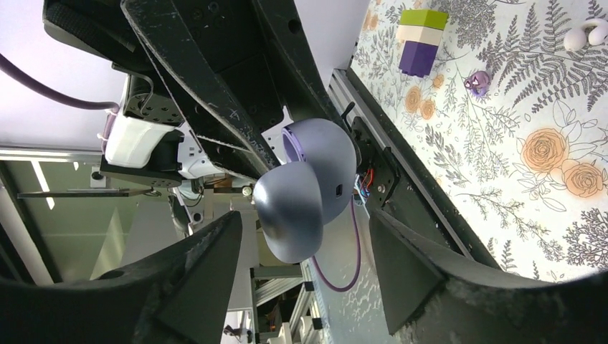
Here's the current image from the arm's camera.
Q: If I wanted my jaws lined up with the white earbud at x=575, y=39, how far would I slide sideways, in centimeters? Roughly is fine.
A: 21 right
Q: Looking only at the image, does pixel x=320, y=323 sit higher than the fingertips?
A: no
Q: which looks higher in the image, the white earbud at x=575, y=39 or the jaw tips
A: the white earbud at x=575, y=39
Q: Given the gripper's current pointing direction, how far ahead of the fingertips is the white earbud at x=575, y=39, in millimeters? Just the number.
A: 157
